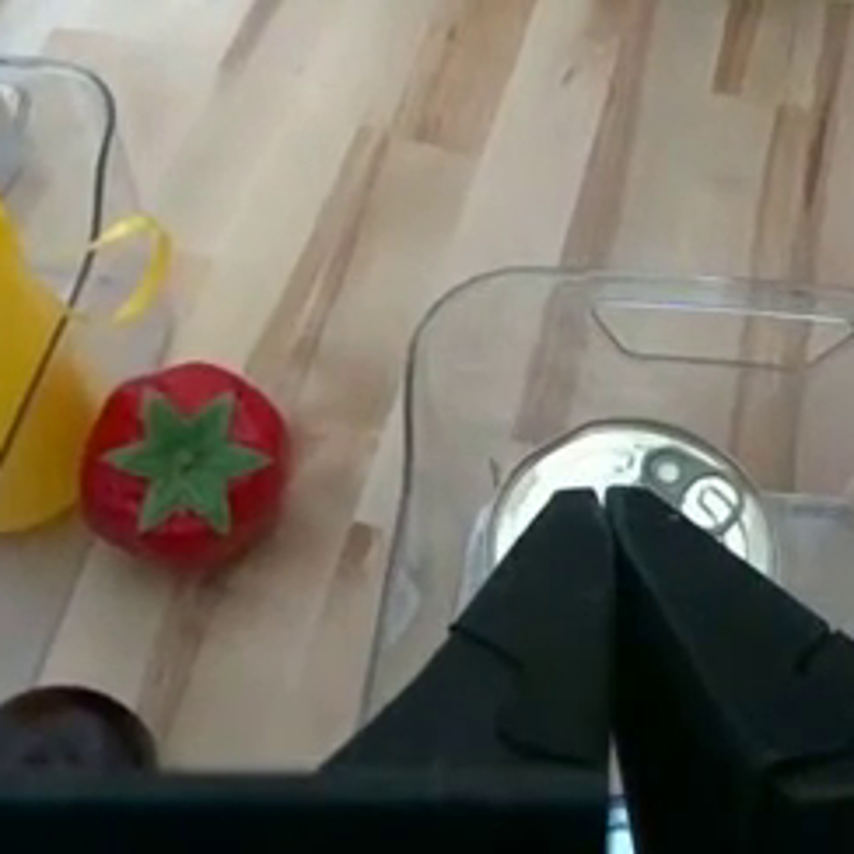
Does the red tomato at (187, 460) measure under 4 centimetres across? Answer yes or no.
No.
Holding the camera still, in which sideways direction must the red tomato at (187, 460) be moved to be centred in the image?
right
